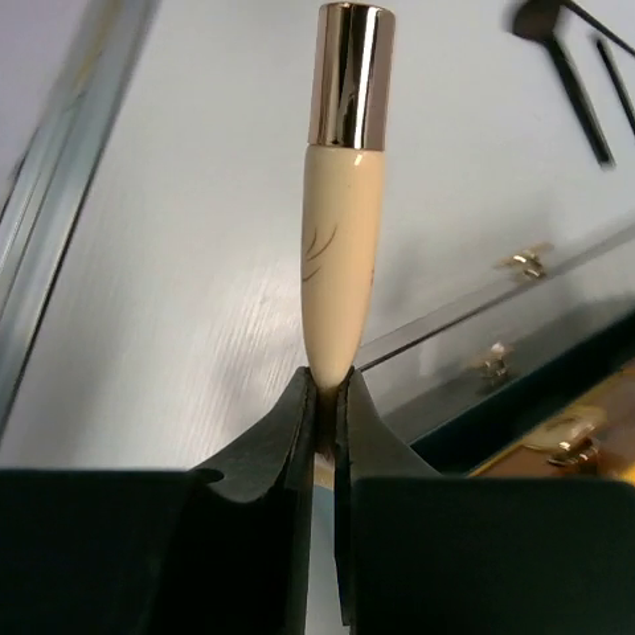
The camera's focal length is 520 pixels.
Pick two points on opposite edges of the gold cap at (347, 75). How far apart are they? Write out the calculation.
Physical size ≈ 1.6 cm
Opposite edges: (315, 72), (387, 79)
Size in the image = √((387 − 315)² + (79 − 72)²) = 72 px
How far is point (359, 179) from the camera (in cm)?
11.4
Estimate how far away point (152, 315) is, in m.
0.360
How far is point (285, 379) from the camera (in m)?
0.392
